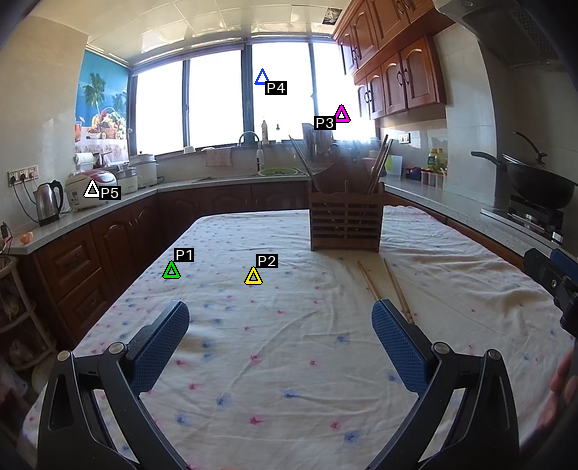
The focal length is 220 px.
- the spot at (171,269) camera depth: 380 millimeters
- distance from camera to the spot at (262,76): 1809 millimeters
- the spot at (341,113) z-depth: 1928 millimeters
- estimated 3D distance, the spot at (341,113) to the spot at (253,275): 2145 millimeters
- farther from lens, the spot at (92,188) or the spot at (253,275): the spot at (92,188)
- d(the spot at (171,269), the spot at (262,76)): 2188 millimeters
